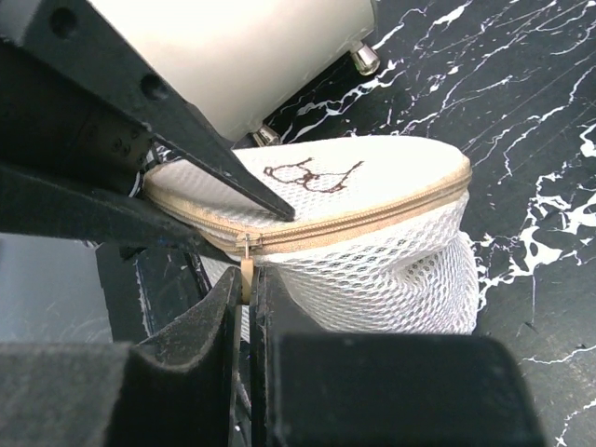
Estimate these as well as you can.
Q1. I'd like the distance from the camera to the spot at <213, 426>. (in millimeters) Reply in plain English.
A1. In this image, the depth of the spot at <213, 426> is roughly 65 mm.

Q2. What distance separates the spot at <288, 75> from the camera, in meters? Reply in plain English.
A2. Relative to the camera, the spot at <288, 75> sits at a depth of 0.354 m.

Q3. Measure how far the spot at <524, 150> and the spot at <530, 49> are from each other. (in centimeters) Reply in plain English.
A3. The distance from the spot at <524, 150> to the spot at <530, 49> is 9.6 cm.

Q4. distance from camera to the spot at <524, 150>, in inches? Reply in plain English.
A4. The camera sees the spot at <524, 150> at a depth of 12.1 in.

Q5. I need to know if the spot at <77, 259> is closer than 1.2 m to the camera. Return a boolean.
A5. true

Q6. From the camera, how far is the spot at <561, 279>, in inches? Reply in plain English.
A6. From the viewpoint of this photo, the spot at <561, 279> is 10.3 in away.

